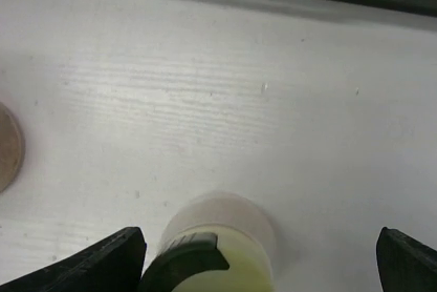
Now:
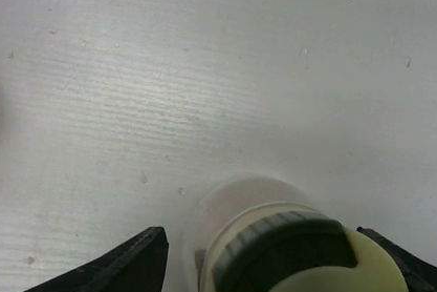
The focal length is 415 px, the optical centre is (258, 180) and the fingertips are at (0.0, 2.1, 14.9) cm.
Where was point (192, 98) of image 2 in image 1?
[173, 129]
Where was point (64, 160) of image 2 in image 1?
[76, 181]
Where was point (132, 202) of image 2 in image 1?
[128, 213]
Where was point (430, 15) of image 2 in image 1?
[377, 48]
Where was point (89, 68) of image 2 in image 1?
[93, 110]
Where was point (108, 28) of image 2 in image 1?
[106, 78]
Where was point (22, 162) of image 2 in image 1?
[46, 183]
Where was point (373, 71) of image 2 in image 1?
[325, 100]
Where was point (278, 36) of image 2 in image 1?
[242, 75]
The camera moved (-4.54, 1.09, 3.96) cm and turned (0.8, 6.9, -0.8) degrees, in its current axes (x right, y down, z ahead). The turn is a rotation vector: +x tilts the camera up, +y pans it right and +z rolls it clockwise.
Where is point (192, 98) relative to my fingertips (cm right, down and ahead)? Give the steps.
In image 1: (173, 129)
Lens distortion: small
Without the rotation = (173, 129) rotated by (-0.8, -6.9, 0.8) degrees = (120, 132)
Shift in x = 120 - 192 = -72 px
Pixels from centre = 120 - 258 = -138 px
Depth = (focal length × move right - pixels from centre × move ahead) / shift = (415 × (-4.54) - (-138) × 3.96) / (-72) = (-1884.1 - (-546.48)) / (-72) = -1337.62 / (-72) = 18.6 cm
Right of the camera = (x - centre x) × depth / focal length = (192 - 258) × 18.6 / 415 = -3.0 cm
Down from the camera = (y - centre y) × depth / focal length = (98 - 180) × 18.6 / 415 = -3.7 cm
Offset = (right, down, depth) - fingertips = (-3.0, -3.7, 18.6) - (0.0, 2.1, 14.9) = (-3.0, -5.8, 3.7) cm
If I closed now, would that point be between the fingertips? no
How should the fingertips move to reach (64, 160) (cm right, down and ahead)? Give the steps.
In image 1: (76, 181)
Lens distortion: small
Without the rotation = (76, 181) rotated by (-0.8, -6.9, 0.8) degrees = (13, 184)
Shift in x = 13 - 64 = -51 px
Pixels from centre = 13 - 258 = -245 px
Depth = (focal length × move right - pixels from centre × move ahead) / shift = (415 × (-4.54) - (-245) × 3.96) / (-51) = (-1884.1 - (-970.2)) / (-51) = -913.9 / (-51) = 17.9 cm
Right of the camera = (x - centre x) × depth / focal length = (64 - 258) × 17.9 / 415 = -8.4 cm
Down from the camera = (y - centre y) × depth / focal length = (160 - 180) × 17.9 / 415 = -0.9 cm
Offset = (right, down, depth) - fingertips = (-8.4, -0.9, 17.9) - (0.0, 2.1, 14.9) = (-8.4, -3.0, 3.0) cm
If I closed now, would that point be between the fingertips? no
